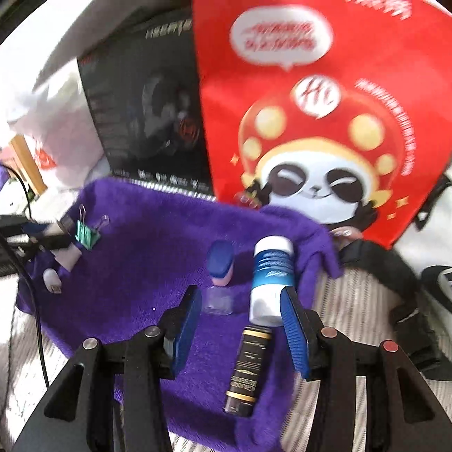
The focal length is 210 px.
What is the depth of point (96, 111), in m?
0.220
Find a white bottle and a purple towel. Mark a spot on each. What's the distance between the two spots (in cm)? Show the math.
White bottle: pixel (274, 253), depth ≈ 18.3 cm
Purple towel: pixel (150, 251), depth ≈ 22.6 cm
Gap in the image plane ≈ 13.1 cm
Depth gap = 22.6 - 18.3 = 4.3 cm
Distance = √(gap in the image plane² + depth gap²) = √(13.1² + 4.3²) = 13.8 cm
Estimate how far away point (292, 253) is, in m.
0.191
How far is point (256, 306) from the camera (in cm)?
16.0
